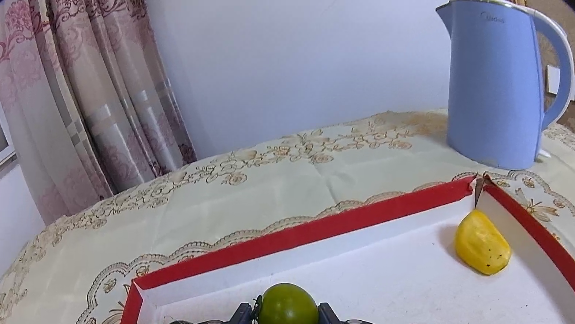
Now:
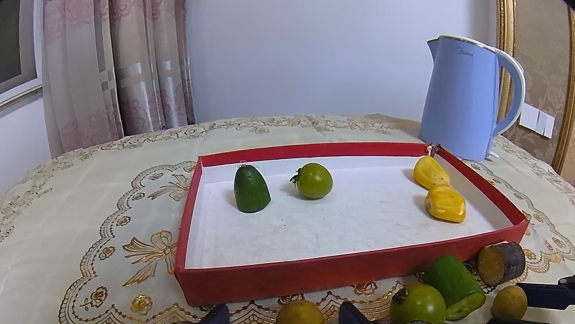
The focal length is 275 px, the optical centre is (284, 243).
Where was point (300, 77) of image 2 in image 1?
[293, 77]
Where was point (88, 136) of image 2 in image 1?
[71, 198]
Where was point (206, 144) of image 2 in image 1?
[168, 219]
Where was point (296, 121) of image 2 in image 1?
[285, 149]
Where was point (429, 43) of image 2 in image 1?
[439, 10]
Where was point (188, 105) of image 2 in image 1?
[180, 130]
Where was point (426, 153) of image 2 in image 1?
[468, 192]
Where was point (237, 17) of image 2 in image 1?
[209, 25]
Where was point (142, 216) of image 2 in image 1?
out of view
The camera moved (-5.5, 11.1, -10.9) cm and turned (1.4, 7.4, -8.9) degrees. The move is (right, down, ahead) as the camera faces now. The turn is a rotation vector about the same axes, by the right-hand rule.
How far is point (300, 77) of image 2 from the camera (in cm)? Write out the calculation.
Same point in image 1: (293, 77)
Lens distortion: too large to triangulate
Estimated depth ≈ 101.9 cm
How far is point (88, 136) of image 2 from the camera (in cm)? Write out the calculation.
Same point in image 1: (71, 198)
Lens distortion: too large to triangulate
Estimated depth ≈ 62.2 cm
